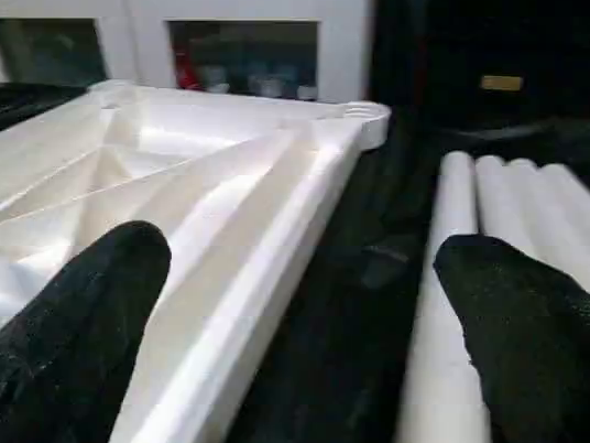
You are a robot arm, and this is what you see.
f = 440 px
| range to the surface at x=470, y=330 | 8.8 centimetres |
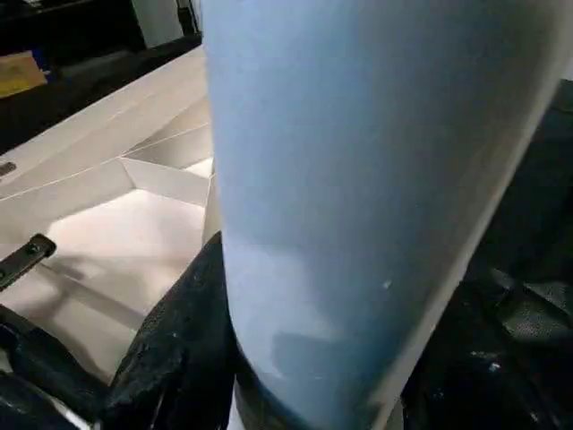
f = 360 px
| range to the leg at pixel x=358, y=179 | 4.5 centimetres |
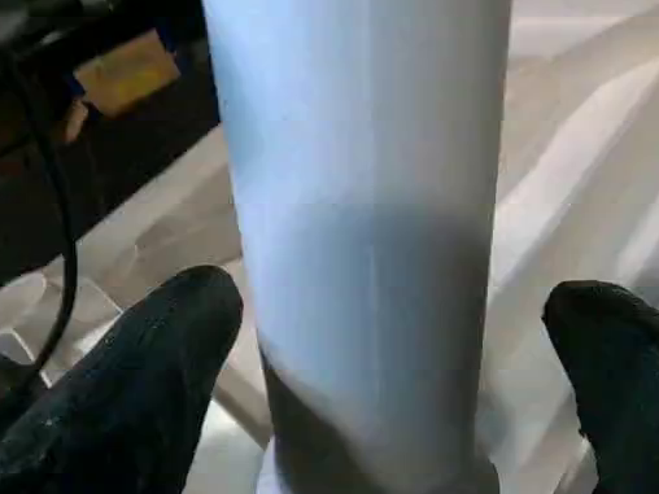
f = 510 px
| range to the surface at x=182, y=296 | 6.9 centimetres |
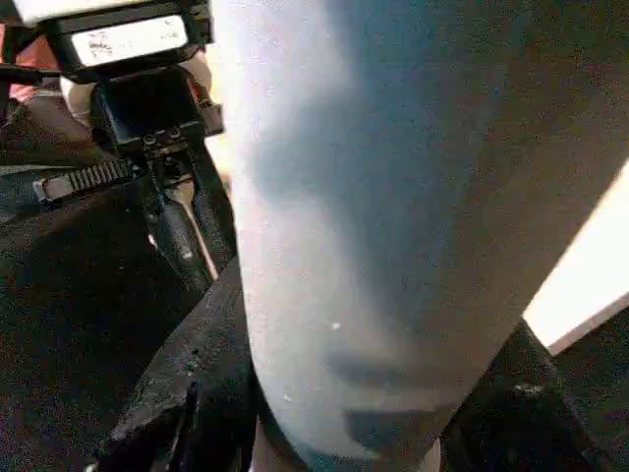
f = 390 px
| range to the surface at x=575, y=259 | 24.3 centimetres |
